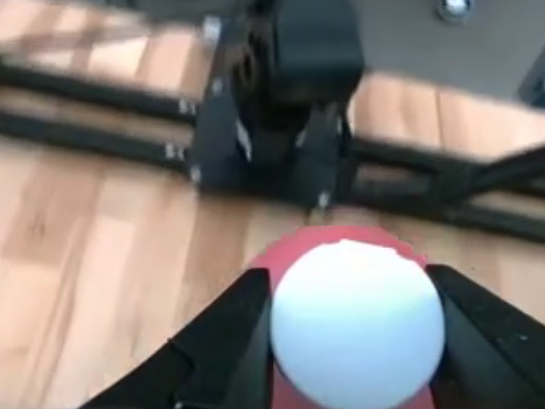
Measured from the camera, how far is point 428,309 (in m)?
0.092

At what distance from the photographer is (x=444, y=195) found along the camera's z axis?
1.632ft

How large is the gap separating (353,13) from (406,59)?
1.803m

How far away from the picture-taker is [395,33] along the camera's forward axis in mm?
2188

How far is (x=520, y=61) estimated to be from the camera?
7.299 feet

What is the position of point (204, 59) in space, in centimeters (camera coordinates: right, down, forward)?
(-6.7, -14.5, 59.6)

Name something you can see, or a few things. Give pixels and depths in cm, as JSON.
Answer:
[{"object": "white cap", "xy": [355, 323], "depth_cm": 9.4}]

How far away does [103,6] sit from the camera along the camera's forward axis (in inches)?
77.93

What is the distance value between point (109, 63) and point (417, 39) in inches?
71.93

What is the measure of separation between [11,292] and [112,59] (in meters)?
0.253

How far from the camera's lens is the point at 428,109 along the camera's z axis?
0.621 m

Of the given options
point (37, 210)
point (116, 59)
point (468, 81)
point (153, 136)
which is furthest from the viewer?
point (468, 81)

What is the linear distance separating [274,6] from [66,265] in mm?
237

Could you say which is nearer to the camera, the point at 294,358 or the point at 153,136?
the point at 294,358

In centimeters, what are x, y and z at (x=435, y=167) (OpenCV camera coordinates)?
(15.0, -3.4, 53.9)

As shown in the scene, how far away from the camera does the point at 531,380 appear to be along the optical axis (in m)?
0.065

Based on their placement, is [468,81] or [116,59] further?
[468,81]

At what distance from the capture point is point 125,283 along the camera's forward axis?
0.442 metres
